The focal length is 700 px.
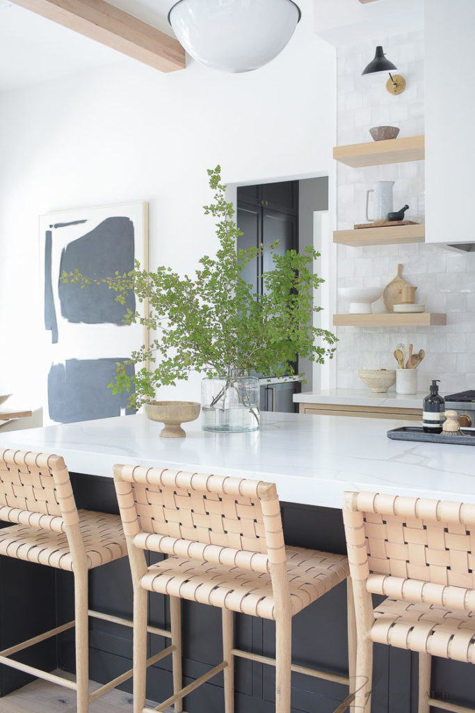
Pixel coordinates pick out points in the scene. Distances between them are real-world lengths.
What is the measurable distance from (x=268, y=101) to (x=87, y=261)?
1.98m

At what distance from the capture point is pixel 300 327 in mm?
2547

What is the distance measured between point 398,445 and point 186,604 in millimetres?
868

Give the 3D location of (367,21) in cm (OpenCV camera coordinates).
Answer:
(79, -202, 424)

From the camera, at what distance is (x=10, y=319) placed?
647 centimetres

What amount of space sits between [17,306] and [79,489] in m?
4.23

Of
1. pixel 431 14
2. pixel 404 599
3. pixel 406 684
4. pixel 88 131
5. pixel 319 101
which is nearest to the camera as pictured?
pixel 404 599

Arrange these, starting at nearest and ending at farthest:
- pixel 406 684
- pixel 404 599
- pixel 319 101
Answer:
pixel 404 599, pixel 406 684, pixel 319 101

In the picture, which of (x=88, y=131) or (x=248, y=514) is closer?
(x=248, y=514)

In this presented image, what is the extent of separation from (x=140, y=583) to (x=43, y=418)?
175 inches

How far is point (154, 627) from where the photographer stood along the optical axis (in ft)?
7.75

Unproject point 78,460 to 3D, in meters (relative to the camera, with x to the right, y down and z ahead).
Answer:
(-0.48, 0.32, 2.13)

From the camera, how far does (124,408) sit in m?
5.66

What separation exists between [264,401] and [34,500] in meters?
3.86

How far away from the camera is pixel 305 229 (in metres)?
6.75

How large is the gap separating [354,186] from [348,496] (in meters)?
3.48

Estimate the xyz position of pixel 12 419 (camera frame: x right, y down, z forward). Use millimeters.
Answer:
(-1650, 461, 5141)

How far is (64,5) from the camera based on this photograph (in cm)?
430

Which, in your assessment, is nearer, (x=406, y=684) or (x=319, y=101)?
(x=406, y=684)

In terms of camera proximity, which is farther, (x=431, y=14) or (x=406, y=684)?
(x=431, y=14)

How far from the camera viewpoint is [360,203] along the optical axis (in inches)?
179

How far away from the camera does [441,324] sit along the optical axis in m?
4.24

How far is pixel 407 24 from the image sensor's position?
4.29 meters
